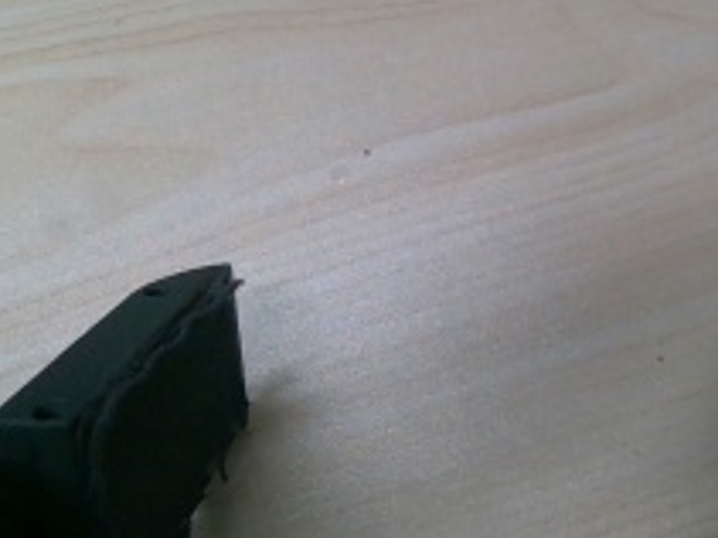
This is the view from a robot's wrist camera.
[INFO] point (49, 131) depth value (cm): 14
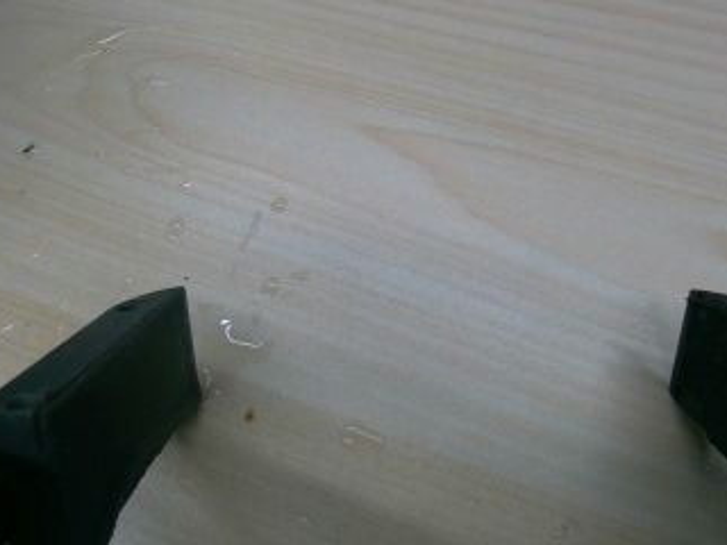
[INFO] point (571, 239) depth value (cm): 11
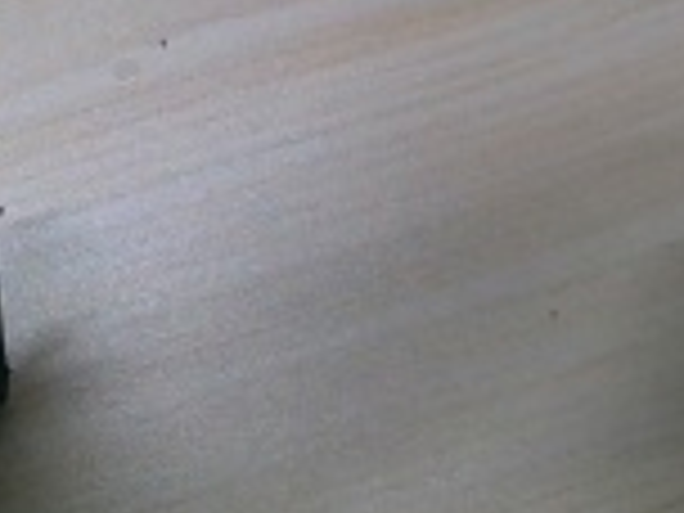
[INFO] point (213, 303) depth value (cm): 11
